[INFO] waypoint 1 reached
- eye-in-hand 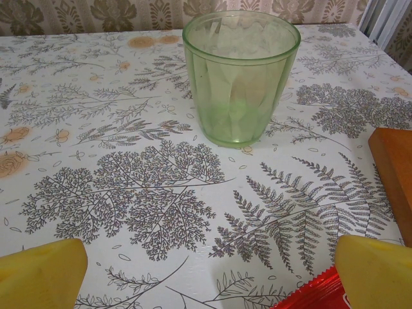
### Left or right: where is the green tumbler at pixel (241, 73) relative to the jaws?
right

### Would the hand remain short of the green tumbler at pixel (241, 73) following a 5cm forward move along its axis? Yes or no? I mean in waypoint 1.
Yes

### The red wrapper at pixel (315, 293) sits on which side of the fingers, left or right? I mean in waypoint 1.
right

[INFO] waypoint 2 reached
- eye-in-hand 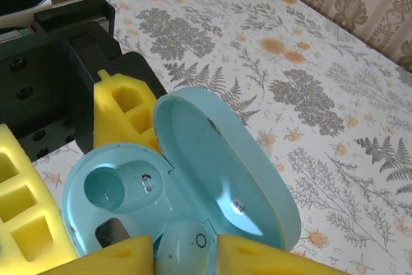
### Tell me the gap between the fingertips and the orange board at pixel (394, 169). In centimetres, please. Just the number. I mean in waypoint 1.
17.3

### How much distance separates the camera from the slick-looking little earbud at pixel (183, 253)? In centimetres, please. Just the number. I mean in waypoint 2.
9.0

